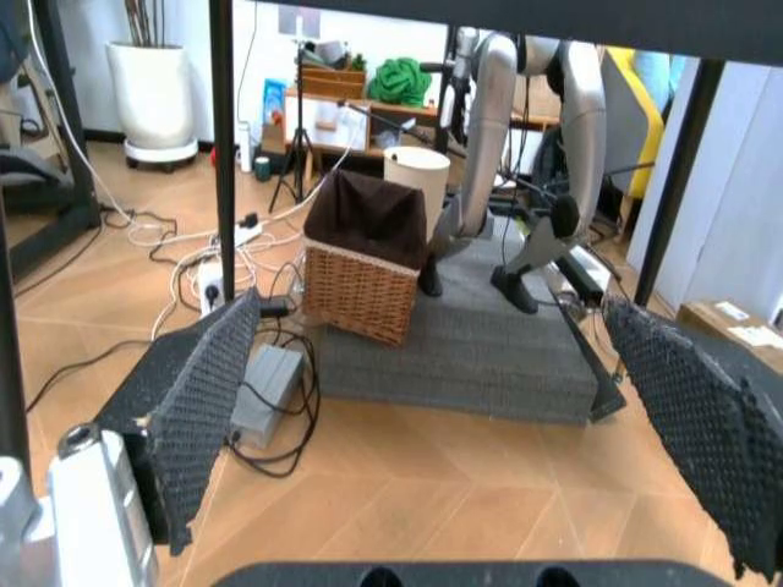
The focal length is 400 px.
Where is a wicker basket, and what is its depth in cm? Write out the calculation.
Location: (357, 292)
Edge pixels: (305, 277), (411, 309)
Size in pixels = √((411 − 305)² + (309 − 277)²) = 111 px
Physical size ≈ 29.2 cm
Depth = focal length × physical size / size in pixels = 400 × 29.2 / 111 = 105.2 cm
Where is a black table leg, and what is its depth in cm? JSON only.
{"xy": [224, 66], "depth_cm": 89.8}
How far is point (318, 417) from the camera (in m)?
1.044
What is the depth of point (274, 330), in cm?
130.1
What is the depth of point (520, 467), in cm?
99.0
